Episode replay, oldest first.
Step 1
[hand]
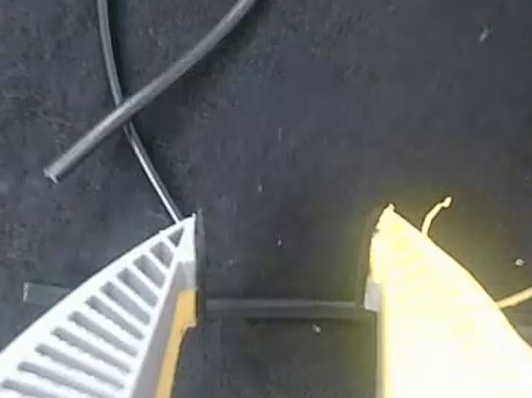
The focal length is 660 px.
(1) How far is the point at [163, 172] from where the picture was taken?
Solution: 163 mm.
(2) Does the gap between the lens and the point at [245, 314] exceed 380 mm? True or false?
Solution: False.
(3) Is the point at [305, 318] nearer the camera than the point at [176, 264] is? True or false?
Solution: False.
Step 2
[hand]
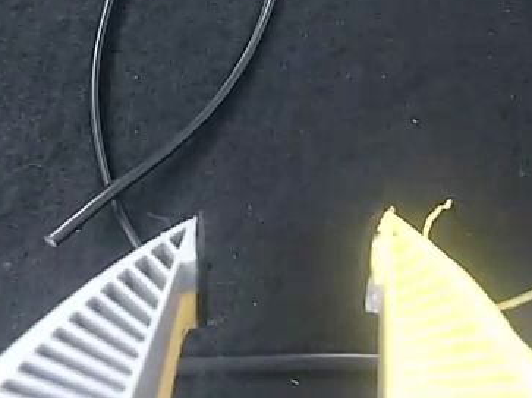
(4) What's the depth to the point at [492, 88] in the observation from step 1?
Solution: 169 mm.
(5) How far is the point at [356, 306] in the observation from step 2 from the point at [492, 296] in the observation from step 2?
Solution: 39 mm.
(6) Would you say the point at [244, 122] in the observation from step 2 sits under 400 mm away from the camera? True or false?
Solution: True.
